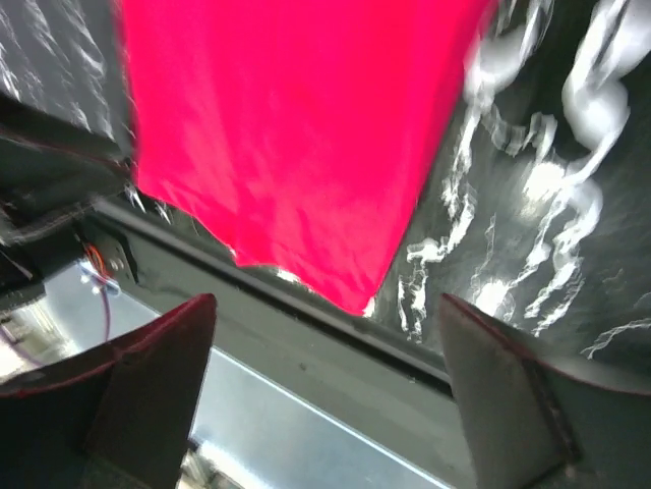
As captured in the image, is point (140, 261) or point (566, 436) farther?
point (140, 261)

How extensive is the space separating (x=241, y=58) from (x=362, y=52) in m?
0.077

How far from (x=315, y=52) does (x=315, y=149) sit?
52 millimetres

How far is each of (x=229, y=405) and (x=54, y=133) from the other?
39.7 cm

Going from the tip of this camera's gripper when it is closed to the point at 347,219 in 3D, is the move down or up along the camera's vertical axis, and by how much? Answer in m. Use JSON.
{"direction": "up", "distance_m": 0.037}

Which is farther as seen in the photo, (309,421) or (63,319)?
(63,319)

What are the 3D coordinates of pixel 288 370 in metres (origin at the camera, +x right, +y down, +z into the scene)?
(-0.041, 0.121, 0.397)

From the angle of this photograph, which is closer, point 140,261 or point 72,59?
point 72,59

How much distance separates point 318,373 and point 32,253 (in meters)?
0.332

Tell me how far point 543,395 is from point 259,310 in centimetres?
31.1

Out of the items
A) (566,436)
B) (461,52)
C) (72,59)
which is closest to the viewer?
(566,436)

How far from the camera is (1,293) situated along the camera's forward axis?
0.386m

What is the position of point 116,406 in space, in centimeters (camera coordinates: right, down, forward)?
(-4.3, 3.2, 8.0)

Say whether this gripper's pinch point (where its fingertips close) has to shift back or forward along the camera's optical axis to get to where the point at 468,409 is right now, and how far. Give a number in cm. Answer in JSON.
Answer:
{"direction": "back", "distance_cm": 3.3}

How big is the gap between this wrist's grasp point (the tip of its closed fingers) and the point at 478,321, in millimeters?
58

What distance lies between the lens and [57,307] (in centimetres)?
73.3

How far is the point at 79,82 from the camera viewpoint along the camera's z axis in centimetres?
32.1

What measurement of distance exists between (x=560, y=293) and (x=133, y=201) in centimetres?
36.1

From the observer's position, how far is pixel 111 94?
0.308 m

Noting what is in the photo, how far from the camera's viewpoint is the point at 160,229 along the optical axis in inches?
15.20

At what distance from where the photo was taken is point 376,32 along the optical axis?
6.95 inches

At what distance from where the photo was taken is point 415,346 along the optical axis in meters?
0.290

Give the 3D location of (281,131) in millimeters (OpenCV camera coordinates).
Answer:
(-29, -69, 235)

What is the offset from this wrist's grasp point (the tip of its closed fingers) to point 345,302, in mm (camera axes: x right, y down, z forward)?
(13, 18, 130)

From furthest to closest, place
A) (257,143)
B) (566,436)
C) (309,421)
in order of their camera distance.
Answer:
(309,421) > (257,143) > (566,436)

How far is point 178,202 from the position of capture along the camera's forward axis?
31.9cm

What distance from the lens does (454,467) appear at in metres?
0.338
